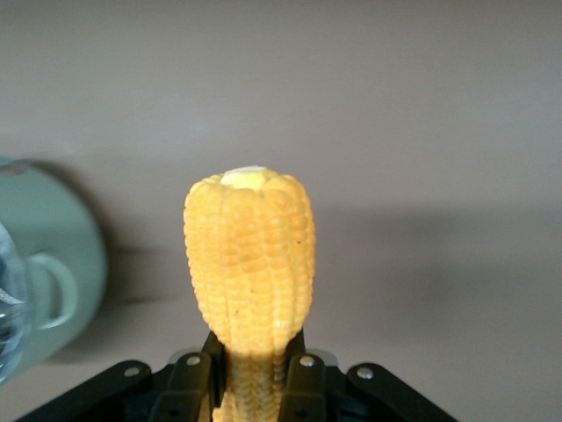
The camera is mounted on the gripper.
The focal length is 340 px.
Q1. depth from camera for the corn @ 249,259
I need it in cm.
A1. 11.3 cm

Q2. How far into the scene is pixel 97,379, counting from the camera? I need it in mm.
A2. 106 mm

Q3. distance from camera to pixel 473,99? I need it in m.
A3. 0.370 m

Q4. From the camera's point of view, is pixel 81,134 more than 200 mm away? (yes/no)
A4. Yes

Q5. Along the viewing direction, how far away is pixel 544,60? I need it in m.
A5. 0.358 m

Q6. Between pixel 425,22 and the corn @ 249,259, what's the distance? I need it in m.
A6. 0.374 m

